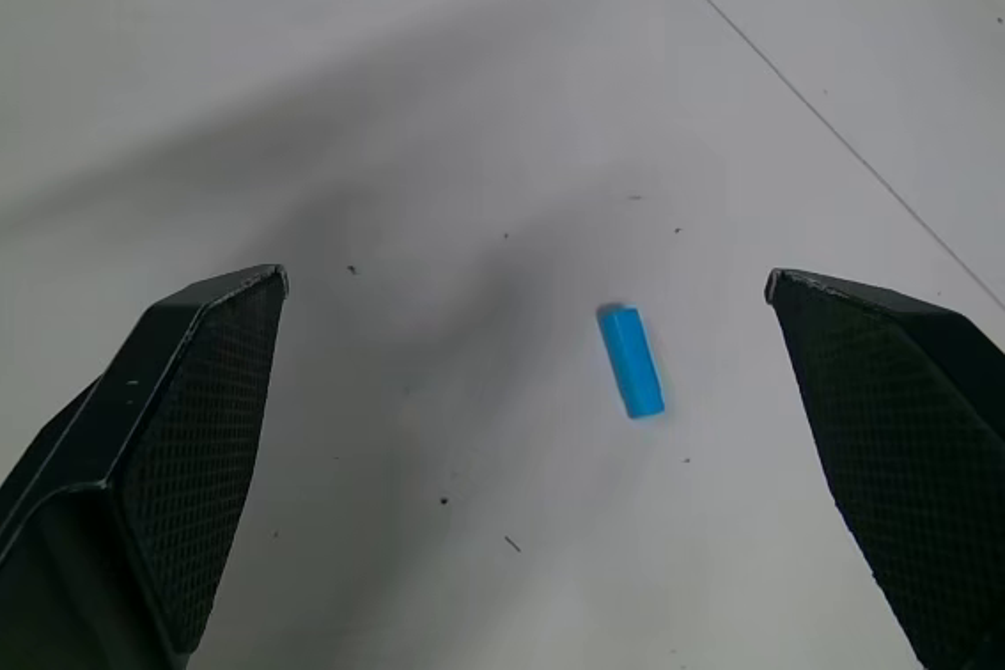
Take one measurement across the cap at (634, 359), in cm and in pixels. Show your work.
True size: about 1.3 cm
Endpoints: (610, 366), (652, 354)
Apparent size = sqrt((652 - 610)^2 + (366 - 354)^2) = 44 px
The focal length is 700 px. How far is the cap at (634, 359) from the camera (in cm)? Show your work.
Depth = focal length * true size / apparent size = 700 * 1.3 / 44 = 20.7 cm
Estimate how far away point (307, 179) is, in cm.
21.1
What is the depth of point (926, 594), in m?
0.069
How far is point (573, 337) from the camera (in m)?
0.212
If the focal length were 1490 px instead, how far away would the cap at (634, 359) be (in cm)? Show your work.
Depth = focal length * true size / apparent size = 1490 * 1.3 / 44 = 44.0 cm
